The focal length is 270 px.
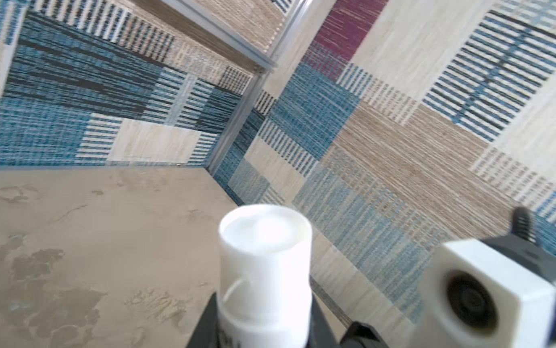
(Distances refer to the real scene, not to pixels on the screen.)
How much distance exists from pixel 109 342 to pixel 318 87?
26.75 inches

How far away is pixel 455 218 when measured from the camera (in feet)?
2.053

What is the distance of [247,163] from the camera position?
883mm

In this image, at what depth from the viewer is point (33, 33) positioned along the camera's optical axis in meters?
0.387

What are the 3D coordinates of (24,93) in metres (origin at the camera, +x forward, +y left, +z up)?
(0.425, 0.429, 0.128)

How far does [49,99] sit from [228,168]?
0.532m

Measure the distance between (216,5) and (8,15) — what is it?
367 mm

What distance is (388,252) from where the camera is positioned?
27.32 inches

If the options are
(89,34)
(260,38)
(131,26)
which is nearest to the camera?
(89,34)

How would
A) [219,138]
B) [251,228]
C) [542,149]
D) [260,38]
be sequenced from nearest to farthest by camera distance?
1. [251,228]
2. [542,149]
3. [260,38]
4. [219,138]

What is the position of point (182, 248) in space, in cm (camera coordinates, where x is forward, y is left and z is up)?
(55.0, 19.5, -13.8)

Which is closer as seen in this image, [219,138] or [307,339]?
[307,339]

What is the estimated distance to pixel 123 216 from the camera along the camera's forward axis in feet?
1.701

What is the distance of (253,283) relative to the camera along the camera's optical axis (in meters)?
0.063

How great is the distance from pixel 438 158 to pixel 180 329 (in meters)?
0.609

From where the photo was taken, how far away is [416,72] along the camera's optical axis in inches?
25.40

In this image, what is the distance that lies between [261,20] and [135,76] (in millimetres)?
360

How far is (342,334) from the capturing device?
2.162 feet

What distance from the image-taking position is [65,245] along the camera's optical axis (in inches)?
15.94

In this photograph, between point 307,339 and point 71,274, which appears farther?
point 71,274

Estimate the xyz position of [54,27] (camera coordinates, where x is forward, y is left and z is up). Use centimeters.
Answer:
(40.2, 36.3, 22.2)

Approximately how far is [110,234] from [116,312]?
140 millimetres

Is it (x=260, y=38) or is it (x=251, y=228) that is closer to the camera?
(x=251, y=228)
